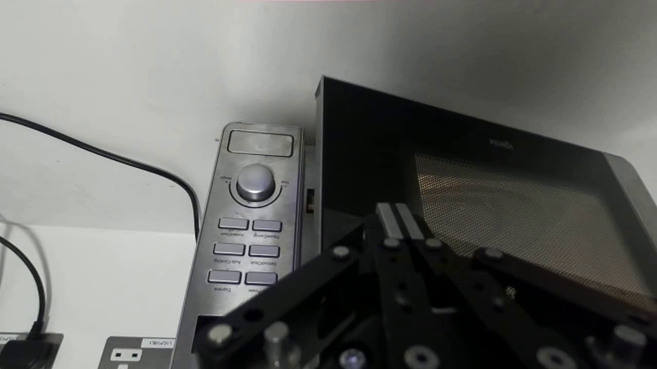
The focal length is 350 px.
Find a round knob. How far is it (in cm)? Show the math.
Pixel: (256, 182)
Opposite edges: (236, 182), (275, 182)
Span in the image = 275 − 236 = 39 px
True span ≈ 3.2 cm
Depth = focal length × true span / span in the image = 350 × 3.2 / 39 = 28.7 cm
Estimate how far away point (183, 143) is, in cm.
39.3
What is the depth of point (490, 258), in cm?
11.6
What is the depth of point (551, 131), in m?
0.374
